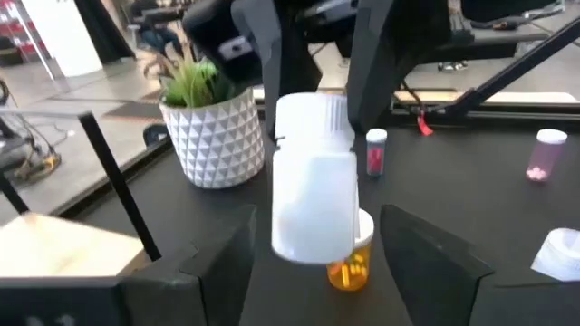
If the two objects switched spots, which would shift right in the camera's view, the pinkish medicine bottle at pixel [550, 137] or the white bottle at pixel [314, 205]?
the white bottle

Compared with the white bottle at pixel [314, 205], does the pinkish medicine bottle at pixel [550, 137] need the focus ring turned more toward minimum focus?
no

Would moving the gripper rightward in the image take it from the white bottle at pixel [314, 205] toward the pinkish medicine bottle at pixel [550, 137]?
yes

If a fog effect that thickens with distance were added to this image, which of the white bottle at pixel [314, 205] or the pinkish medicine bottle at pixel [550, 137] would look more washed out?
the pinkish medicine bottle

